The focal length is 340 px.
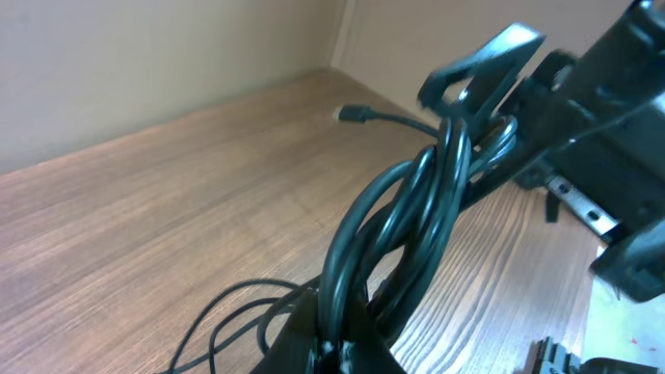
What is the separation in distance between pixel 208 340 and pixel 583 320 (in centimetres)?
58.4

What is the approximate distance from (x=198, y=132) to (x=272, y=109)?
0.184 metres

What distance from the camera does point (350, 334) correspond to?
6.8 cm

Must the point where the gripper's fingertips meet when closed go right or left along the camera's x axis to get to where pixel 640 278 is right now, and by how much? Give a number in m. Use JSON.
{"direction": "right", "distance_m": 0.145}

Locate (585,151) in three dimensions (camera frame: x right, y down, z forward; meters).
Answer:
(0.139, -0.020, 0.183)

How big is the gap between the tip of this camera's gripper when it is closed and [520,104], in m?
0.185

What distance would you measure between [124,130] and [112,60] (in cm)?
13.2

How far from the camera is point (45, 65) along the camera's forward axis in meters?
0.468

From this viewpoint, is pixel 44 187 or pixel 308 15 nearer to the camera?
pixel 44 187

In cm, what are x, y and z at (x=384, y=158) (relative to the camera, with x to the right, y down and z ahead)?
(11.3, -6.5, 73.8)

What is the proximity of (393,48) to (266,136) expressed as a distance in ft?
1.399

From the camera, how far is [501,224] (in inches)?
26.49

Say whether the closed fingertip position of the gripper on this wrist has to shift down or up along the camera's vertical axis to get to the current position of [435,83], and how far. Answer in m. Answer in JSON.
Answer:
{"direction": "up", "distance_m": 0.082}

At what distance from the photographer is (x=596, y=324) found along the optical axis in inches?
62.93

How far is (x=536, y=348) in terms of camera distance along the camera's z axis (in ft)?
1.616

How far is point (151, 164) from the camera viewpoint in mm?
570

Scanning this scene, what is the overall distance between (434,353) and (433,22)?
701 millimetres

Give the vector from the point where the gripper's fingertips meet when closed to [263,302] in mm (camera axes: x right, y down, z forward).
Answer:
(-91, 118, 350)

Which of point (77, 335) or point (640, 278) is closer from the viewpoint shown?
point (640, 278)

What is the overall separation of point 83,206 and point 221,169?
210mm

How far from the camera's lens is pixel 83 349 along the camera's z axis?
0.361 metres

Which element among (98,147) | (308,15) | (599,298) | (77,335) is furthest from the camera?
(599,298)

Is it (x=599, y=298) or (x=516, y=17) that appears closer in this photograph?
(x=516, y=17)

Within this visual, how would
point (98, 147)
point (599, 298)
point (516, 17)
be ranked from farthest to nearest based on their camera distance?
1. point (599, 298)
2. point (516, 17)
3. point (98, 147)

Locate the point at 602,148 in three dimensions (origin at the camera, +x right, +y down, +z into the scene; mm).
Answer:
(144, -21, 178)

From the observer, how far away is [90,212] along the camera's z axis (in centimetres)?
48.0

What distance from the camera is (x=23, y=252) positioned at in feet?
1.373
